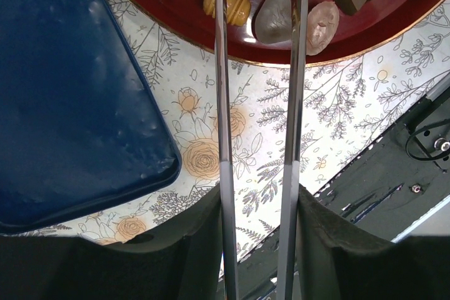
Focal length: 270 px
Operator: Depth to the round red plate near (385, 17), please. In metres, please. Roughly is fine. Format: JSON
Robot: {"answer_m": 0.20}
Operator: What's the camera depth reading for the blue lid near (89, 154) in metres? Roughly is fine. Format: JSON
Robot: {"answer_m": 0.23}
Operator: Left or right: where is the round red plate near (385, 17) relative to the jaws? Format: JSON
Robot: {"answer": "right"}
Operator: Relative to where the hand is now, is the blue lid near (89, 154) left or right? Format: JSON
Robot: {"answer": "left"}
